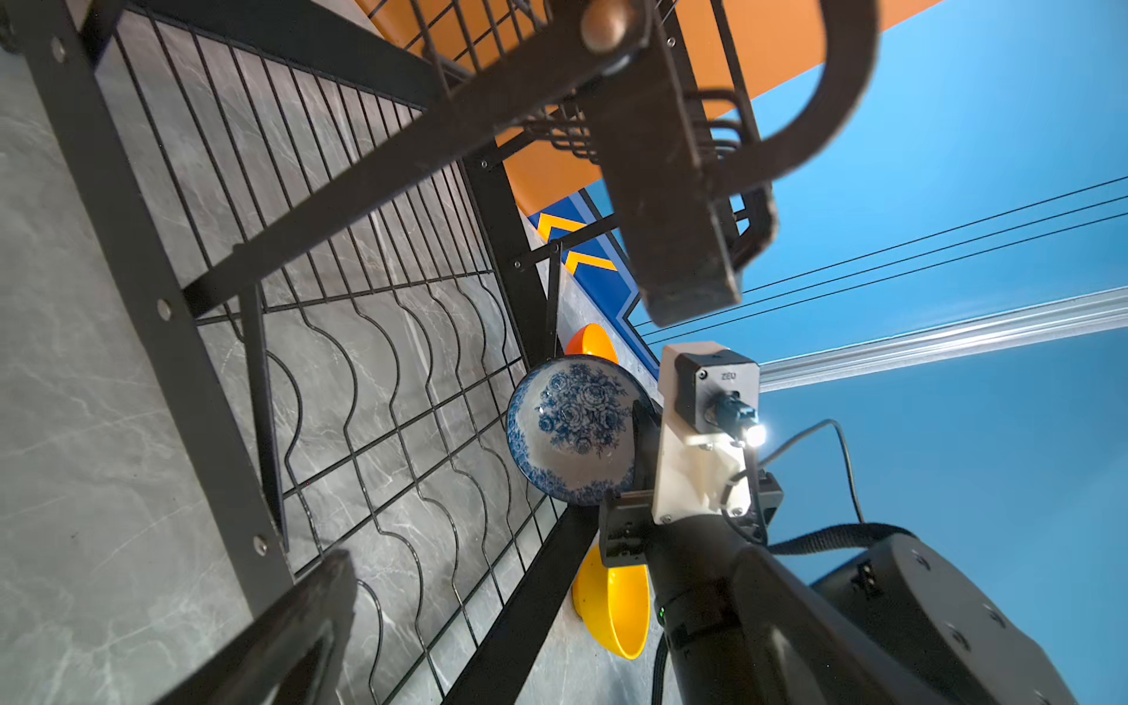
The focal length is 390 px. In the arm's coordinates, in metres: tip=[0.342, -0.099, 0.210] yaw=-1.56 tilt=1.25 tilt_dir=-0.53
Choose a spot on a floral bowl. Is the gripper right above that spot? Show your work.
Floral bowl: at (570, 427)
Spot straight below the gripper: (194, 575)
Error right in the image ≈ 0.210 m
Error up in the image ≈ 0.105 m
Image right, in the arm's axes = (cos(yaw), sin(yaw)) = (cos(-1.56), sin(-1.56)) = (0.011, -1.000)
Image up, in the arm's axes = (-sin(yaw), cos(yaw)) = (1.000, 0.011)
Move = error right · image right + error up · image up = 0.210 · (0.011, -1.000) + 0.105 · (1.000, 0.011) = (0.107, -0.209) m
Target = tip + move = (0.342, -0.099) + (0.107, -0.209) = (0.449, -0.308) m
Distance to move = √(0.107² + (-0.209)²) = 0.235 m
Lined up (within 0.02 m)? 0.235 ≥ 0.02, so no
